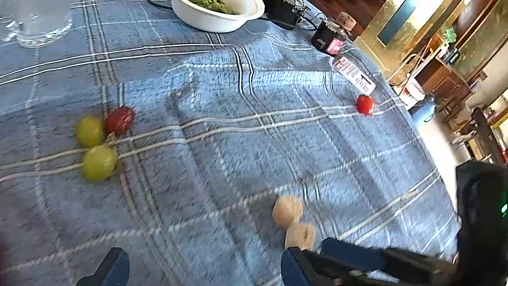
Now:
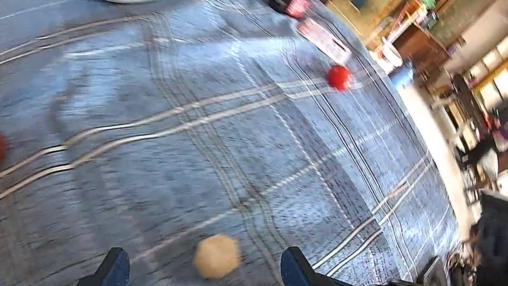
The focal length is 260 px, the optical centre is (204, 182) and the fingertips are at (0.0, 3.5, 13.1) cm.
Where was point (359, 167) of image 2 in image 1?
[379, 171]
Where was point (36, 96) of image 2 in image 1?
[157, 88]
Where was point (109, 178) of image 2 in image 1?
[216, 152]
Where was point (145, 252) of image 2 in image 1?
[240, 202]
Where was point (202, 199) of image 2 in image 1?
[276, 173]
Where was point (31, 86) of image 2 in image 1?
[154, 80]
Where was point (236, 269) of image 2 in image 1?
[298, 223]
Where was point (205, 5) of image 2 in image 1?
[268, 41]
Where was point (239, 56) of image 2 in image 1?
[294, 83]
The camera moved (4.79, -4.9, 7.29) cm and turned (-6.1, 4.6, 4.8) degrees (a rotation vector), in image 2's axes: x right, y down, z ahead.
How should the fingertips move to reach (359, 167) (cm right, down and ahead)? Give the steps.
Match in image 1: (379, 171)
Lens distortion: too large to triangulate
Estimated depth ≈ 23.8 cm
Right of the camera ≈ 16.3 cm
Down from the camera ≈ -1.6 cm
Offset = (right, down, depth) - fingertips = (16.3, -1.6, 23.8) - (0.0, 3.5, 13.1) = (16.3, -5.1, 10.7) cm
Between the fingers? no
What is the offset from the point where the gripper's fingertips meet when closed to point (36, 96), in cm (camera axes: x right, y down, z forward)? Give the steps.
Match in image 1: (157, 88)
Lens distortion: too large to triangulate
Estimated depth ≈ 14.5 cm
Right of the camera ≈ -11.6 cm
Down from the camera ≈ -6.0 cm
Offset = (right, down, depth) - fingertips = (-11.6, -6.0, 14.5) - (0.0, 3.5, 13.1) = (-11.6, -9.5, 1.4) cm
Between the fingers? no
